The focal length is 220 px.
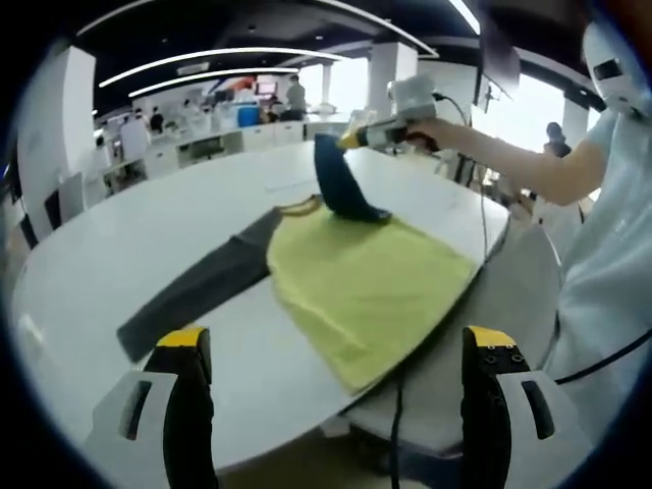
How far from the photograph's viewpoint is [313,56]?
5.172 metres

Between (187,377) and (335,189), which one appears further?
(335,189)

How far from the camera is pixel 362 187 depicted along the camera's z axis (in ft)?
2.251

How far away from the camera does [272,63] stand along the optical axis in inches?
219.96

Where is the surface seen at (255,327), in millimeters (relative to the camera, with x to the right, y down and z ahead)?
(-112, 124, 272)

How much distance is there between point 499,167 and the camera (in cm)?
26.9

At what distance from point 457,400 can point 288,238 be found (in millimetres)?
418

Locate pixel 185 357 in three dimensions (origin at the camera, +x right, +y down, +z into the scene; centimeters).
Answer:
(-7.0, 5.6, 7.2)

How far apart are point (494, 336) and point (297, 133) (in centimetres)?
285.3

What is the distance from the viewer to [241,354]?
0.235 metres

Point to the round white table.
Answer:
[132,245]

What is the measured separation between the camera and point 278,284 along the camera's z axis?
0.335 metres

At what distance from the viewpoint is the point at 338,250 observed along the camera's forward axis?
42.3 cm

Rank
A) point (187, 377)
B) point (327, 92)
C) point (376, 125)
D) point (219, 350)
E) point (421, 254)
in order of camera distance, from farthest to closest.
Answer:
point (327, 92)
point (421, 254)
point (376, 125)
point (219, 350)
point (187, 377)

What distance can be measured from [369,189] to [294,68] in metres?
8.973

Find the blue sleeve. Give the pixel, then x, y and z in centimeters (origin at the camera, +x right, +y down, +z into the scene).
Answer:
(341,183), at (1.5, -11.2, 43.0)

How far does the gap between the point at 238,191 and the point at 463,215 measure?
718mm

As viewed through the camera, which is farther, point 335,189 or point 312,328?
point 335,189

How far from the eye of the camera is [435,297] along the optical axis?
1.080 feet
